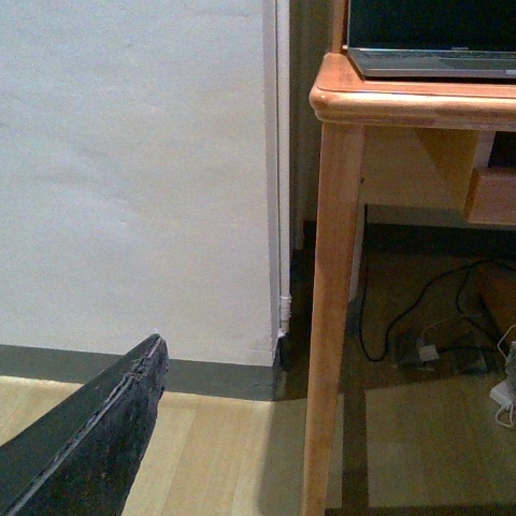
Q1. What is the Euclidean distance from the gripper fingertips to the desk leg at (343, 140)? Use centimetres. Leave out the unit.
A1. 29.8

